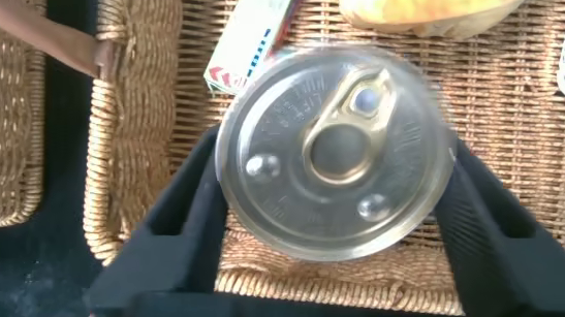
Input: How about the can at (334,151), does it exceed 1 in across?
Output: Yes.
